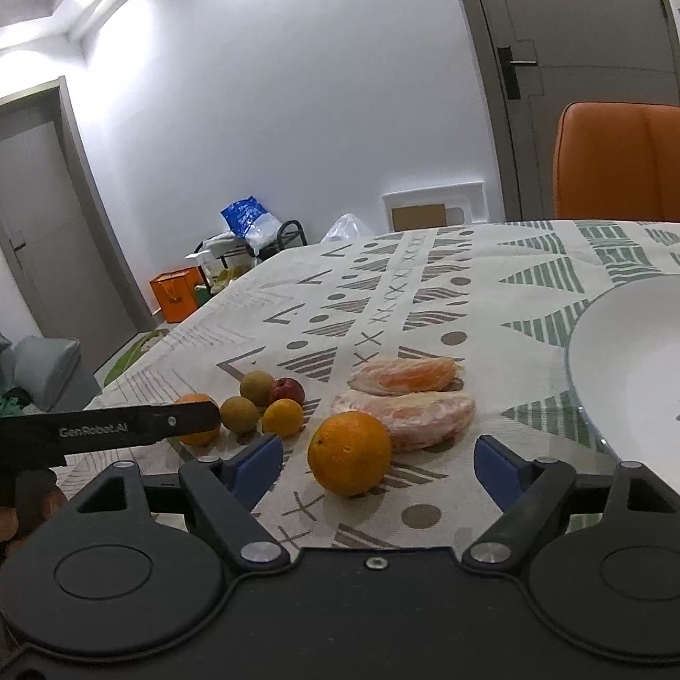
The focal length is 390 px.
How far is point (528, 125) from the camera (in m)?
1.295
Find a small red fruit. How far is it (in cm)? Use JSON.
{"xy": [285, 388], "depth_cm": 25.2}
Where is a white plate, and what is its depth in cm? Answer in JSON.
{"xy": [649, 374], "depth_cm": 19.0}
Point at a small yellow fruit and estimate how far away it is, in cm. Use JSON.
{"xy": [282, 419], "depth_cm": 23.1}
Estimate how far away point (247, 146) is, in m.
1.722
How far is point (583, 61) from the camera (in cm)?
105.0
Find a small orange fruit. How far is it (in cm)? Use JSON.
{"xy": [349, 450], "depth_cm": 17.4}
